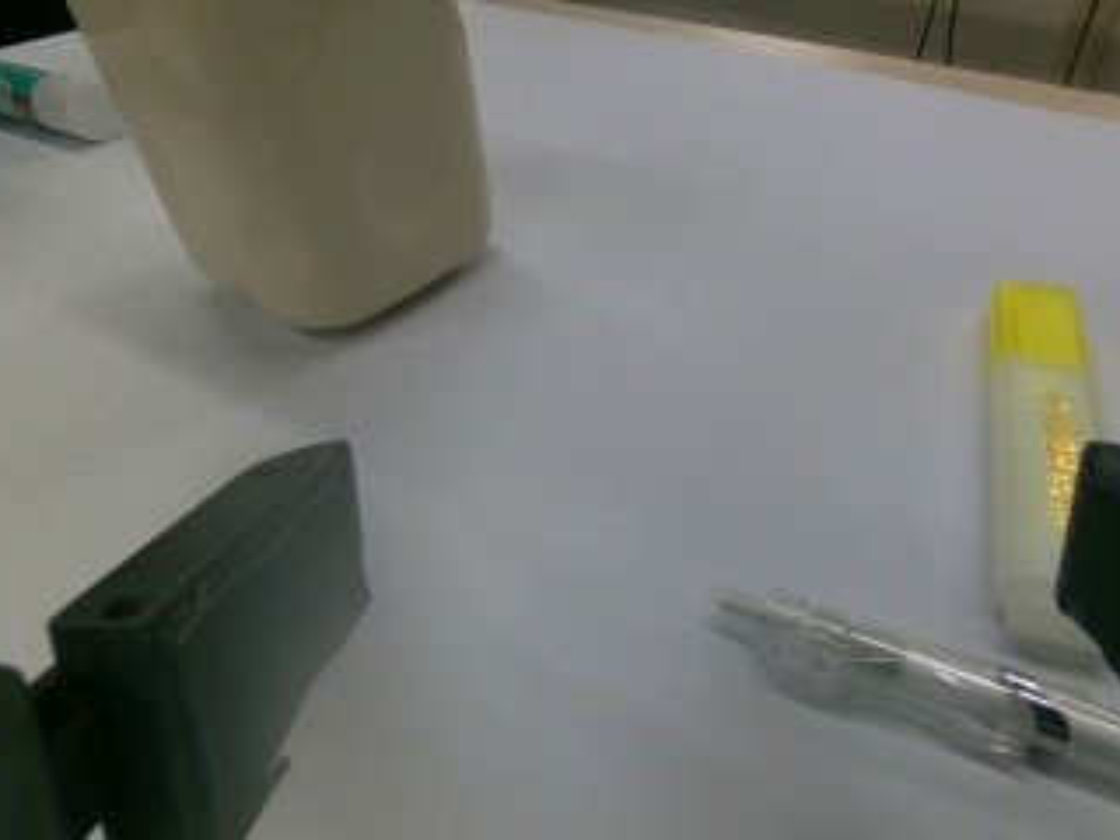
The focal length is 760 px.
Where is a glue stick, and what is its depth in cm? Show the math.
Pixel: (33, 96)
Edges: (27, 124), (40, 70)
Apparent span = sqrt((40 - 27)^2 + (124 - 70)^2) = 56 px
Real span: about 2.5 cm
Depth = focal length * real span / apparent span = 760 * 2.5 / 56 = 33.9 cm
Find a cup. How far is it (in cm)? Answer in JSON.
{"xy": [302, 141], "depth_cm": 18.8}
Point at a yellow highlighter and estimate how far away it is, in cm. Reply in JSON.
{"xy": [1048, 449], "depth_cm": 16.9}
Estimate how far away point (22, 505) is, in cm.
18.2
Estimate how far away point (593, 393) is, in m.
0.209
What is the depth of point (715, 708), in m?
0.141
